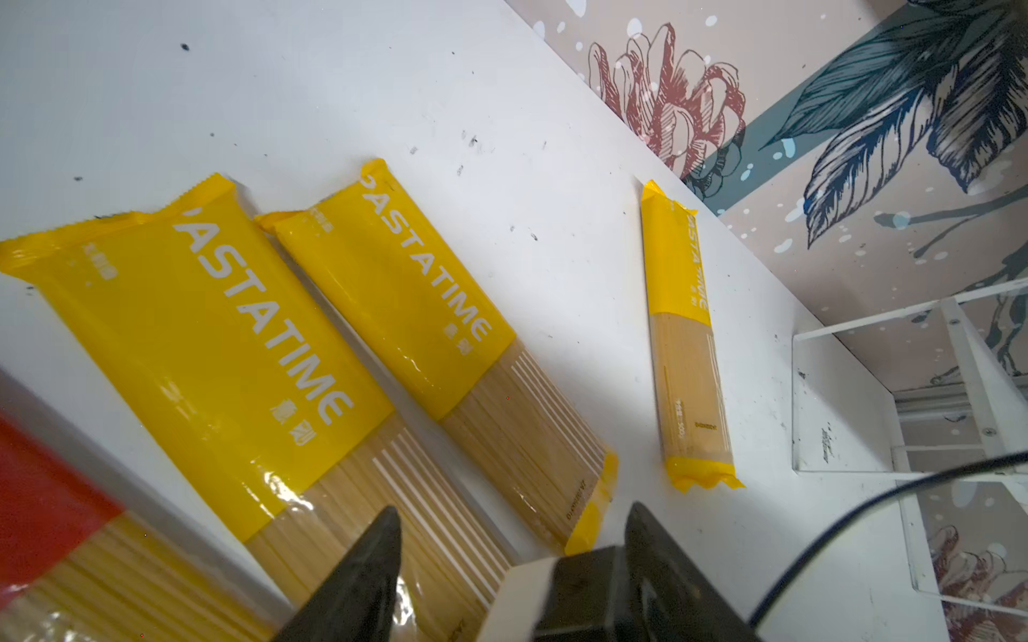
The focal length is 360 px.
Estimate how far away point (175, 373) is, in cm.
15.7
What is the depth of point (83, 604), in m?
0.123
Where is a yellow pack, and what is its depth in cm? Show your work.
Pixel: (183, 304)
Endpoints: (109, 218), (329, 466)
Apparent span = √((329 − 109)² + (466 − 218)²) = 332 px
Physical span ≈ 15.0 cm
Depth = focal length × physical span / apparent span = 360 × 15.0 / 332 = 16.3 cm
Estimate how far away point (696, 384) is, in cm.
34.3
